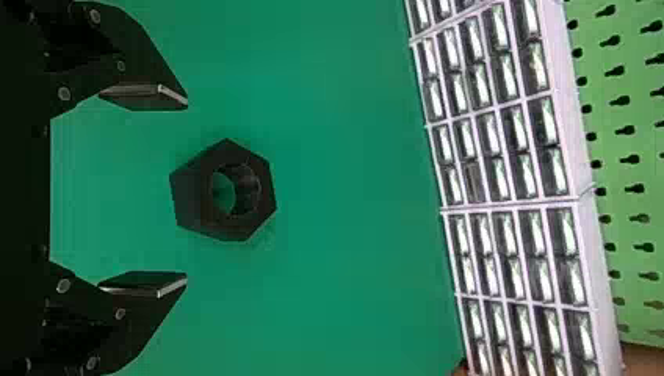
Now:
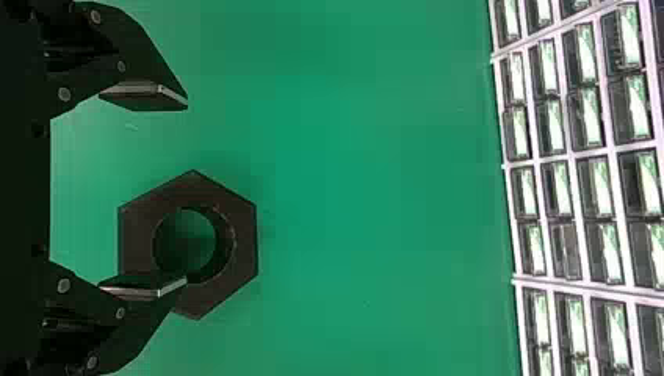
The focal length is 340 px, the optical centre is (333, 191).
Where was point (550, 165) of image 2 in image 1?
[459, 122]
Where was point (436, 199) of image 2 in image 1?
[381, 154]
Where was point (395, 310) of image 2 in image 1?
[362, 238]
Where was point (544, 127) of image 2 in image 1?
[452, 94]
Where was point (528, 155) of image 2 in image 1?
[443, 116]
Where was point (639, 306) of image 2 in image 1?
[520, 211]
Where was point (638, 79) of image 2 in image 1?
[507, 56]
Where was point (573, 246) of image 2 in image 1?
[479, 180]
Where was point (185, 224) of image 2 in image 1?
[213, 183]
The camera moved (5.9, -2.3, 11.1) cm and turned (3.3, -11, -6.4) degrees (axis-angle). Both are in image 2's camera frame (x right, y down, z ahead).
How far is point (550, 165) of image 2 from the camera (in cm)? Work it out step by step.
Match in image 1: (459, 122)
Lens distortion: small
With the camera's turn undone = (459, 122) rotated by (-3.3, 11, 6.4) degrees = (545, 156)
Shift in y = 156 − 165 = -9 px, too small to triangulate
Depth ≈ 44.0 cm
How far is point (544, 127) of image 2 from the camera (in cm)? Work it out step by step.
Match in image 1: (452, 94)
Lens distortion: small
With the camera's turn undone = (452, 94) rotated by (-3.3, 11, 6.4) degrees = (539, 125)
Shift in x = 539 − 544 = -5 px, too small to triangulate
Depth ≈ 44.5 cm
